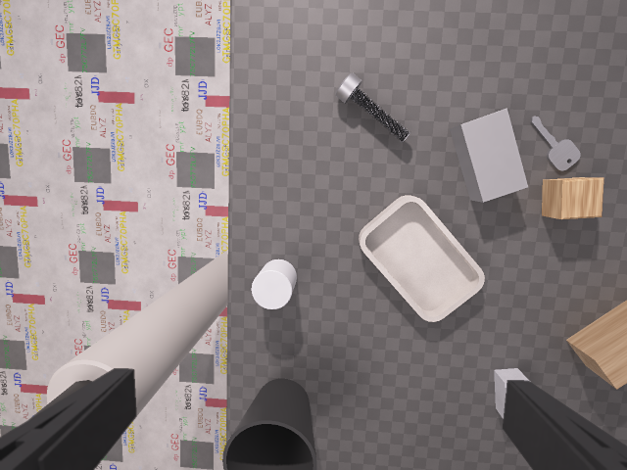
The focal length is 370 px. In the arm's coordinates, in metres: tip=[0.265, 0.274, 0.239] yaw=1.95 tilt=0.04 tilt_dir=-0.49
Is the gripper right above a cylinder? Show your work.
Cylinder: at (274, 284)
Spot straight below the gripper: (329, 234)
Error right in the picture ≈ -0.045 m
Error up in the picture ≈ -0.036 m
Picture right, in the arm's axes = (cos(yaw), sin(yaw)) = (cos(1.95), sin(1.95)) = (-0.370, 0.929)
Picture up, in the arm's axes = (-sin(yaw), cos(yaw)) = (-0.929, -0.370)
Move = error right * picture right + error up * picture up = -0.045 * (-0.370, 0.929) + (-0.036) * (-0.929, -0.370) = (0.050, -0.028) m
Goal = tip + move = (0.265, 0.274) + (0.050, -0.028) = (0.315, 0.246) m
Length of the move = sqrt(0.050^2 + (-0.028)^2) = 0.057 m
Lined up (within 0.02 m)? 0.057 >= 0.02, so no
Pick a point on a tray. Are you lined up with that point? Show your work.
Tray: at (420, 258)
Spot straight below the gripper: (329, 234)
Error right in the picture ≈ 0.085 m
Error up in the picture ≈ -0.020 m
Picture right, in the arm's axes = (cos(yaw), sin(yaw)) = (cos(1.95), sin(1.95)) = (-0.370, 0.929)
Picture up, in the arm's axes = (-sin(yaw), cos(yaw)) = (-0.929, -0.370)
Move = error right * picture right + error up * picture up = 0.085 * (-0.370, 0.929) + (-0.020) * (-0.929, -0.370) = (-0.013, 0.086) m
Goal = tip + move = (0.265, 0.274) + (-0.013, 0.086) = (0.252, 0.360) m
Length of the move = sqrt((-0.013)^2 + 0.086^2) = 0.087 m
Lined up (within 0.02 m)? 0.087 >= 0.02, so no
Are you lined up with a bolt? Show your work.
Bolt: at (363, 102)
Spot straight below the gripper: (329, 234)
Error right in the picture ≈ 0.026 m
Error up in the picture ≈ 0.117 m
Picture right, in the arm's axes = (cos(yaw), sin(yaw)) = (cos(1.95), sin(1.95)) = (-0.370, 0.929)
Picture up, in the arm's axes = (-sin(yaw), cos(yaw)) = (-0.929, -0.370)
Move = error right * picture right + error up * picture up = 0.026 * (-0.370, 0.929) + 0.117 * (-0.929, -0.370) = (-0.118, -0.019) m
Goal = tip + move = (0.265, 0.274) + (-0.118, -0.019) = (0.147, 0.255) m
Length of the move = sqrt((-0.118)^2 + (-0.019)^2) = 0.120 m
Lined up (within 0.02 m)? 0.120 >= 0.02, so no
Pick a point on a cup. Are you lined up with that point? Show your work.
Cup: at (271, 439)
Spot straight below the gripper: (329, 234)
Error right in the picture ≈ -0.050 m
Error up in the picture ≈ -0.200 m
Picture right, in the arm's axes = (cos(yaw), sin(yaw)) = (cos(1.95), sin(1.95)) = (-0.370, 0.929)
Picture up, in the arm's axes = (-sin(yaw), cos(yaw)) = (-0.929, -0.370)
Move = error right * picture right + error up * picture up = -0.050 * (-0.370, 0.929) + (-0.200) * (-0.929, -0.370) = (0.204, 0.028) m
Goal = tip + move = (0.265, 0.274) + (0.204, 0.028) = (0.469, 0.302) m
Length of the move = sqrt(0.204^2 + 0.028^2) = 0.206 m
Lined up (within 0.02 m)? 0.206 >= 0.02, so no
